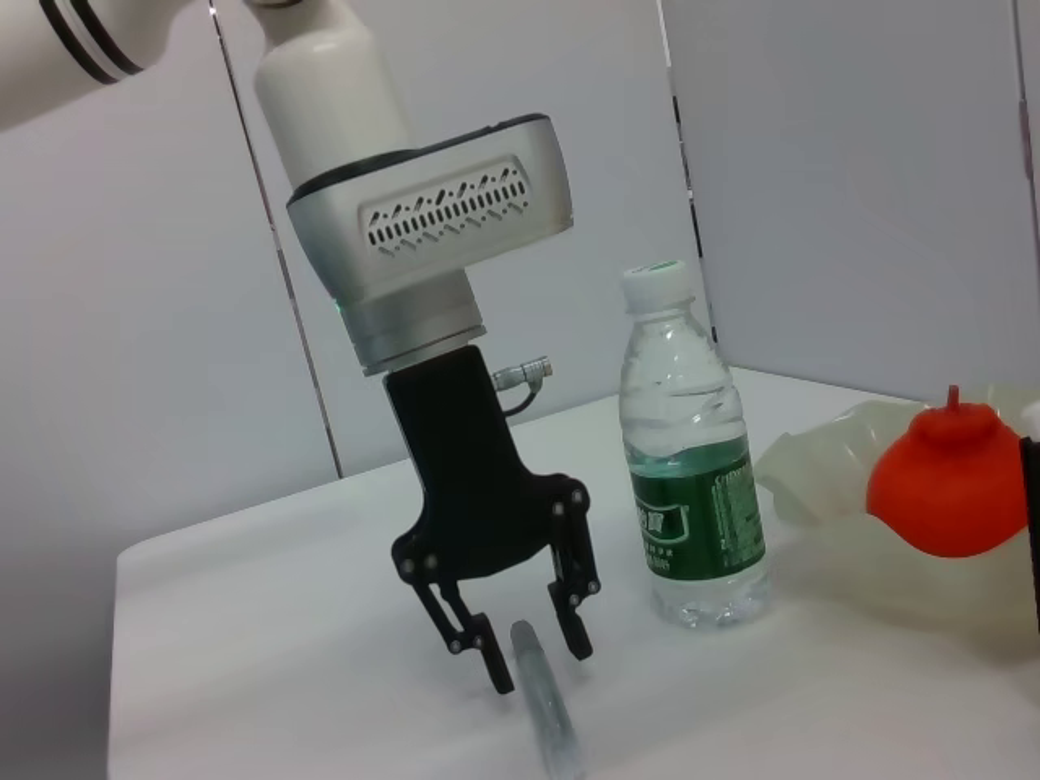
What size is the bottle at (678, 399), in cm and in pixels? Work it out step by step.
True size ≈ 18.0 cm
Endpoints: (657, 266), (715, 627)
Apparent size = √((715 - 657)² + (627 - 266)²) = 366 px
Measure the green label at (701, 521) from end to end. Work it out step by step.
True size ≈ 5.7 cm
Endpoints: (642, 532), (757, 511)
Apparent size = √((757 - 642)² + (532 - 511)²) = 117 px
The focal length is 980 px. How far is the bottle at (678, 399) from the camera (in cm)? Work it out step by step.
Distance = focal length · true size / apparent size = 980 · 18.0 / 366 = 48.2 cm
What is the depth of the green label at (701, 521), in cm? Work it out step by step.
Distance = focal length · true size / apparent size = 980 · 5.7 / 117 = 47.7 cm
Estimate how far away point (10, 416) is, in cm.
80.1
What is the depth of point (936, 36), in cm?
65.4
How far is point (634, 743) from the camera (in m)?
0.409
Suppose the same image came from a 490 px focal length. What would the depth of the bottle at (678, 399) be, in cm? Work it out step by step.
Distance = focal length · true size / apparent size = 490 · 18.0 / 366 = 24.1 cm
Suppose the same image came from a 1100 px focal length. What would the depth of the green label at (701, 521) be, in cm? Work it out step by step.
Distance = focal length · true size / apparent size = 1100 · 5.7 / 117 = 53.6 cm
